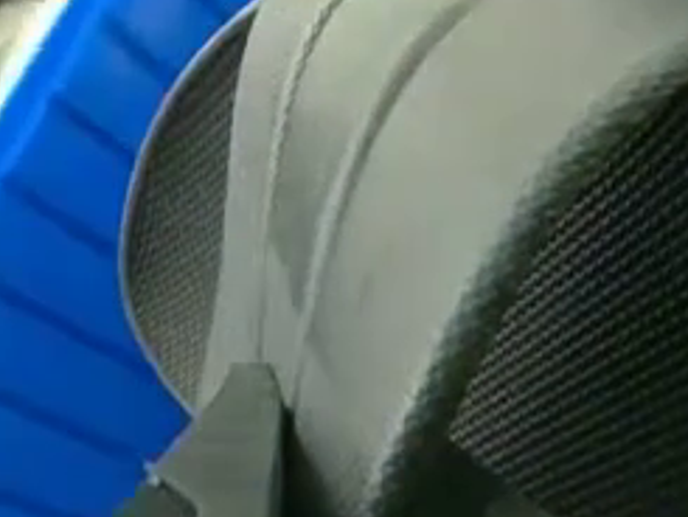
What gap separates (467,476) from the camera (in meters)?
0.08

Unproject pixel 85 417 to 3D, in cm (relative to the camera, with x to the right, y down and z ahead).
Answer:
(-10.0, 6.1, 34.2)

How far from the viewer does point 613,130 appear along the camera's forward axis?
0.242 ft

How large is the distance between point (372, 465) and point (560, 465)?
76 millimetres

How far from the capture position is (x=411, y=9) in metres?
0.11

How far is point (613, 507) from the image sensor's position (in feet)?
0.47

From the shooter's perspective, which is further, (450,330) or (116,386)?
(116,386)

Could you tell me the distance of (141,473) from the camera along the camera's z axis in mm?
368

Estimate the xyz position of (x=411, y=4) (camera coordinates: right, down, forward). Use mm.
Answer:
(7, -30, 108)

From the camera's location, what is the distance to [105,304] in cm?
33.5

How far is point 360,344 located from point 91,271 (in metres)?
0.26

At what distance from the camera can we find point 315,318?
0.10 meters

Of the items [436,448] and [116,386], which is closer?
[436,448]

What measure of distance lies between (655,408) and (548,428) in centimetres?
1.5

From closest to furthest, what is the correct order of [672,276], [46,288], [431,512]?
[431,512] → [672,276] → [46,288]

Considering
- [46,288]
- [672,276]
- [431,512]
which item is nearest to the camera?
[431,512]

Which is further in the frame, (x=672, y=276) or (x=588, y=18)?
(x=672, y=276)

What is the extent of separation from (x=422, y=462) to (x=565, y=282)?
0.07 meters

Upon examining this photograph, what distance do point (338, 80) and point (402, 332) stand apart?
1.70 inches

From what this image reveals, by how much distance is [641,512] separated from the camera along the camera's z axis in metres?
0.14

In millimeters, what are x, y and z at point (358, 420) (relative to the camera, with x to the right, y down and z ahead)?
(1, 14, 80)

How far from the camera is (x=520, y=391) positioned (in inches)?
5.77

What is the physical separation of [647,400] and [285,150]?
0.220ft
